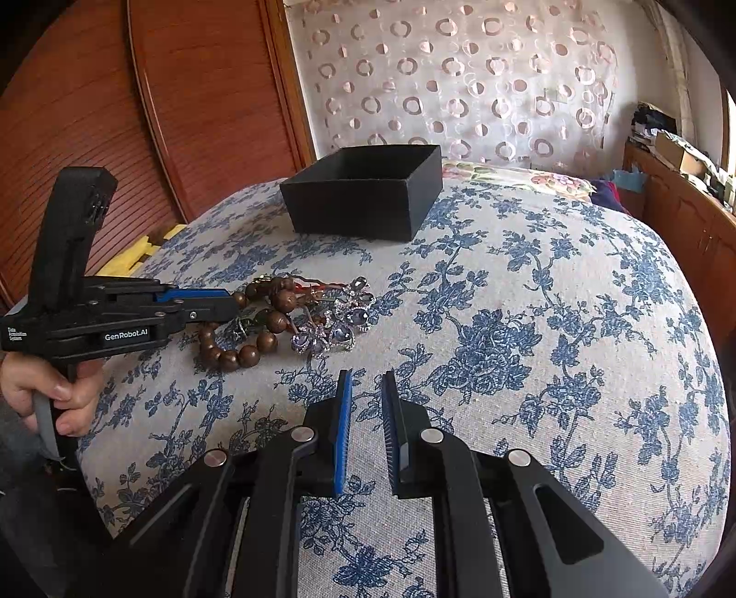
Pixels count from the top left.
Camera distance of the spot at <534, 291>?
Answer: 17.1cm or so.
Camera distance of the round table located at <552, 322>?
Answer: 15.0cm or so.
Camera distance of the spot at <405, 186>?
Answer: 19.6cm or so.
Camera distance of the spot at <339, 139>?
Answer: 203.4cm or so.
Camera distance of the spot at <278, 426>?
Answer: 13.4cm or so.
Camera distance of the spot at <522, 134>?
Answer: 146.0cm or so.
